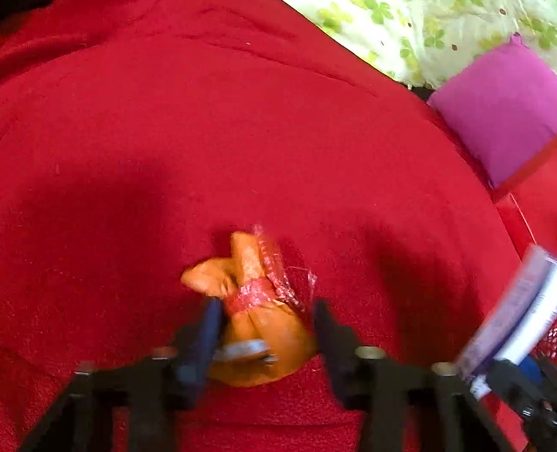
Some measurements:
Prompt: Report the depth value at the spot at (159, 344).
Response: 9.4 centimetres

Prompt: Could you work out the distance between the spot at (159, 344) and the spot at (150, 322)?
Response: 1.1 centimetres

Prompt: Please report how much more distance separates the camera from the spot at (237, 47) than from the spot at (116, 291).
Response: 17.5 centimetres

